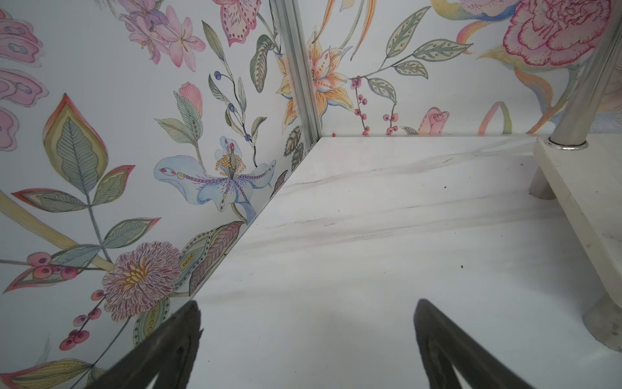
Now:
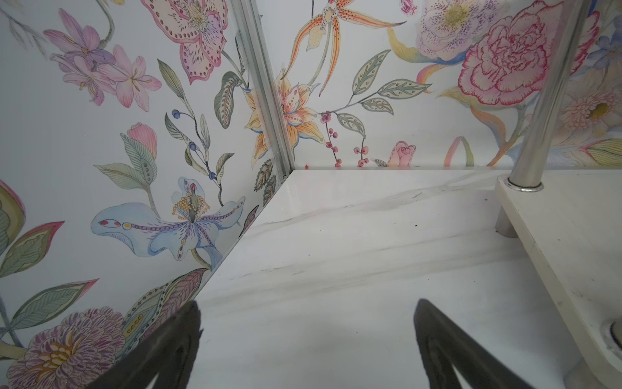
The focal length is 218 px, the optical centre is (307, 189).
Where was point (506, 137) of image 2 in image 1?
[552, 102]
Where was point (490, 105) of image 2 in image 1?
[538, 66]
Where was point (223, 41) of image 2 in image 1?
[258, 3]
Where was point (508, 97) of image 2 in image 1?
[560, 56]
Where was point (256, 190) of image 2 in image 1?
[285, 155]
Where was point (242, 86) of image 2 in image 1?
[275, 50]
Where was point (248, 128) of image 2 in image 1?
[280, 93]
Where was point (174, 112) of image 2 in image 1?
[216, 73]
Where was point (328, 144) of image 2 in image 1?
[357, 111]
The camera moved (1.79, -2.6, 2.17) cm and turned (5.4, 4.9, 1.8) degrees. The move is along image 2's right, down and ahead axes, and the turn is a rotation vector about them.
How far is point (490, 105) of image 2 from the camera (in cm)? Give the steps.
Match in image 1: (538, 66)
Lens distortion: small, but non-square pixels can throw off triangulation
Depth by eye ≈ 38.0 cm
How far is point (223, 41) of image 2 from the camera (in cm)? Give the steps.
Match in image 1: (258, 3)
Lens distortion: small, but non-square pixels can throw off triangulation
Depth by eye ≈ 38.9 cm
